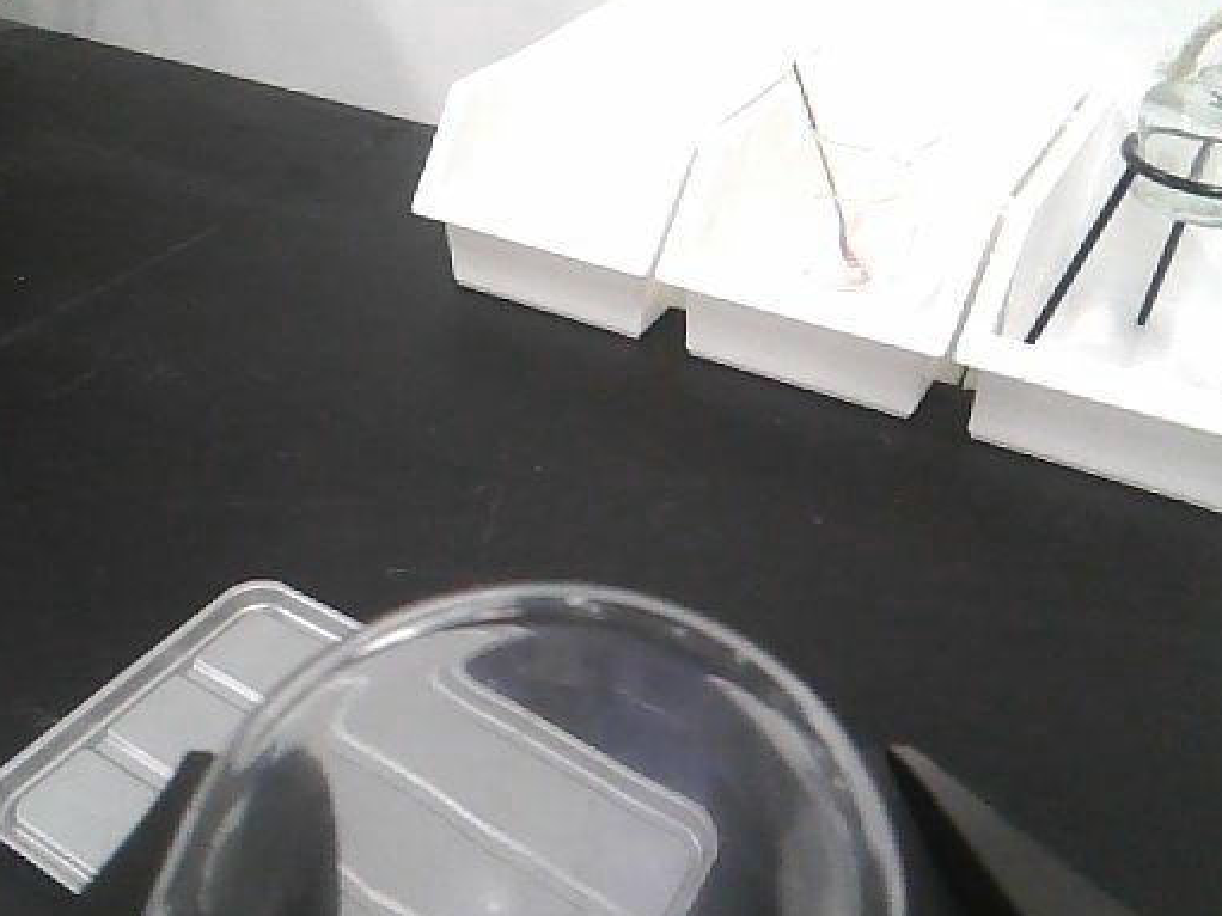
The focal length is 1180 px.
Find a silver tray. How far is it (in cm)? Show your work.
Position in the image: (123, 768)
Edges: (18, 850), (290, 588)
Span in pixels = sqrt((290 - 18)^2 + (850 - 588)^2) = 378 px
Physical span: about 14.2 cm
Depth = focal length * physical span / span in pixels = 1180 * 14.2 / 378 = 44.3 cm
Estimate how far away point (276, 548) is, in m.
0.530
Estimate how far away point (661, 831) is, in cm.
11.1
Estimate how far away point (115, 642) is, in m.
0.485
